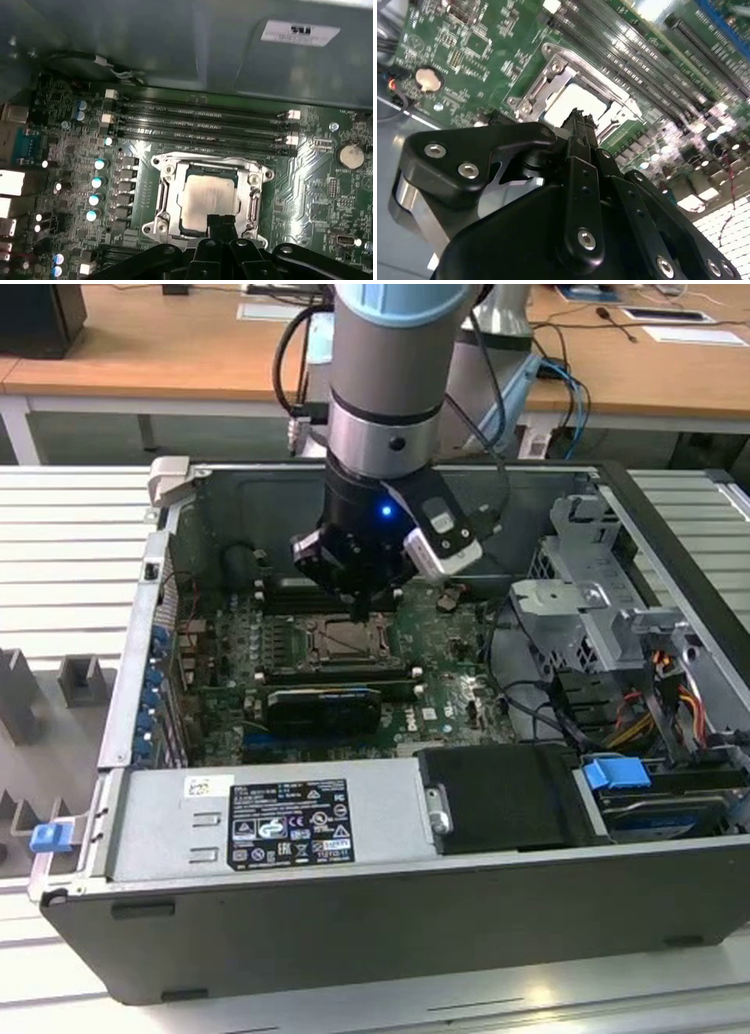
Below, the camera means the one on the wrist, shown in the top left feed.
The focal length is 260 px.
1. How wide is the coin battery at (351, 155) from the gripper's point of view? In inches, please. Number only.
0.9
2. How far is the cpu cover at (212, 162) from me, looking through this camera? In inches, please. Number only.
8.3
